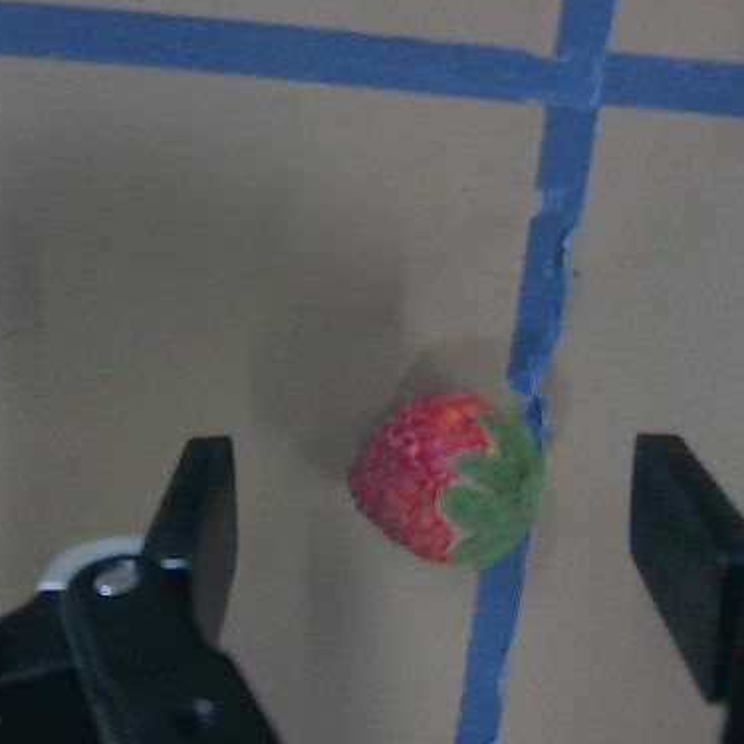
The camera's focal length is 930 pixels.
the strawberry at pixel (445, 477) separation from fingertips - 3 millimetres
